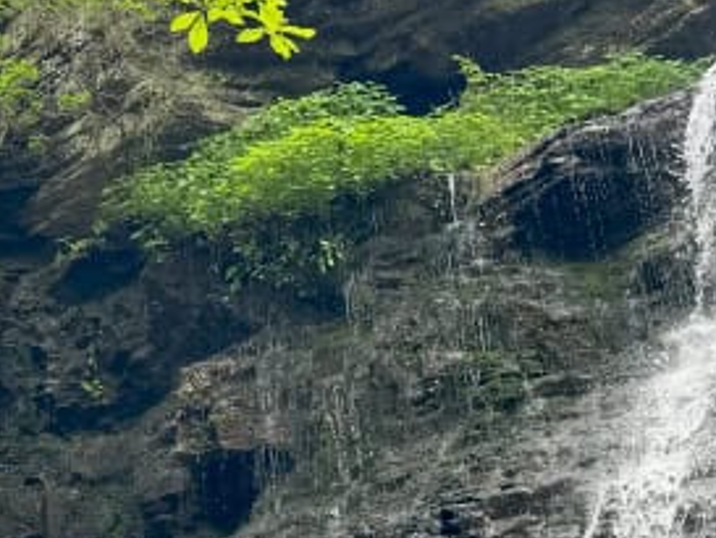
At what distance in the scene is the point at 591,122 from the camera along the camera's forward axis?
43.9 ft

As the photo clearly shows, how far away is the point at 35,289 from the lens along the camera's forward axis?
15.3m

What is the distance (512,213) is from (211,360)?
3.58 metres

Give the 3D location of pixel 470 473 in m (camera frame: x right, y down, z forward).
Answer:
(0.95, 1.76, 11.10)

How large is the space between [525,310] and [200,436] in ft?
11.6

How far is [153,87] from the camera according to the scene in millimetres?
15364

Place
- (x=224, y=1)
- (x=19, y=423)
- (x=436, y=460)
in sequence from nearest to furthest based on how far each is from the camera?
(x=224, y=1) < (x=436, y=460) < (x=19, y=423)

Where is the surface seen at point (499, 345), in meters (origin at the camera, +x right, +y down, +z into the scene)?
(1.32, 0.71, 12.17)

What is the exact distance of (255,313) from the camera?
14.0 meters

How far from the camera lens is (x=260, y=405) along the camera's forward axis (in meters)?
12.8

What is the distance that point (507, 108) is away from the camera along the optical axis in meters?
15.0

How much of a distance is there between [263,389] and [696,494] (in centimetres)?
466

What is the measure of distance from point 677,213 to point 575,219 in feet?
3.23

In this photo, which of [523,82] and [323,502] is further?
[523,82]

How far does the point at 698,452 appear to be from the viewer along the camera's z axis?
1035cm

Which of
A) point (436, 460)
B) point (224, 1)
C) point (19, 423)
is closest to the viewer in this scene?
point (224, 1)

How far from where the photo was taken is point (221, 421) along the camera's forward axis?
12.8m

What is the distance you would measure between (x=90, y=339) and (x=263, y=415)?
10.3 ft

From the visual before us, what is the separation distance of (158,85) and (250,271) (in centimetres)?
303

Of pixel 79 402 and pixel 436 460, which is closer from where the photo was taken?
pixel 436 460

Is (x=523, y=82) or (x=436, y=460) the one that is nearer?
(x=436, y=460)

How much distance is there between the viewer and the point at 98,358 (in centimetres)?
1473

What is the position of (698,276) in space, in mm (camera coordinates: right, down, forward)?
(3185, 59, 12259)
